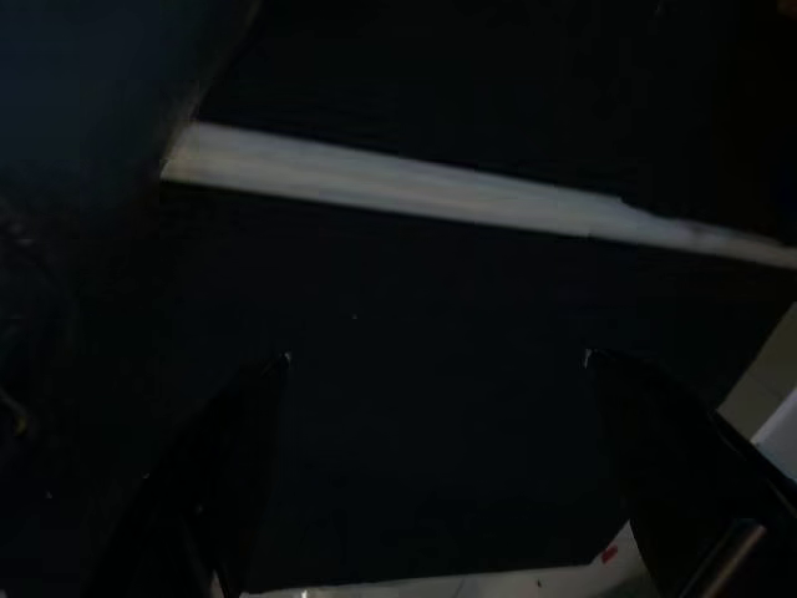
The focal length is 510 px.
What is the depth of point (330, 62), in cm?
26.4
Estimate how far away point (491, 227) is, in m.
0.344
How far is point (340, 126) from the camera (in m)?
0.281
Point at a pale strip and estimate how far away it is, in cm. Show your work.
Position in the image: (473, 198)
Opposite edges: (478, 223), (486, 173)
Size in the image = sqrt((486 - 478)**2 + (223 - 173)**2) = 51 px
Real size ~ 3.4 cm
Distance from the camera = focal length * real size / size in the image = 510 * 3.4 / 51 = 34.0 cm
